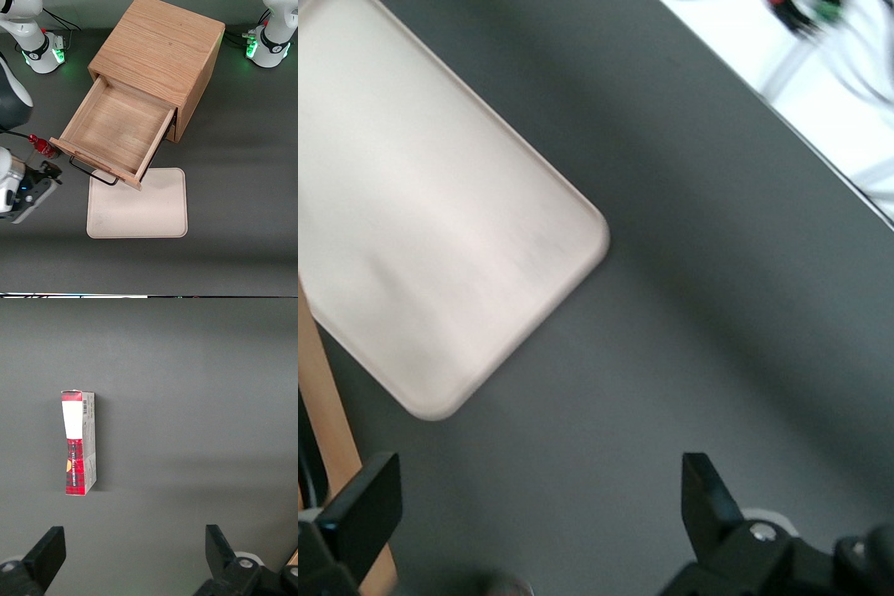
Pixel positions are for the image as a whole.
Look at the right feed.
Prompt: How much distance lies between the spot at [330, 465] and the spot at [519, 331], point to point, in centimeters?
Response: 23.5 cm

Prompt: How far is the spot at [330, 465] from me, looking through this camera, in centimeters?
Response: 25.8 cm

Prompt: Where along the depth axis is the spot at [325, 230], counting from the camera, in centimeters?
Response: 46.3 cm

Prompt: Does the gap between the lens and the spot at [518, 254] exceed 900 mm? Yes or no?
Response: no

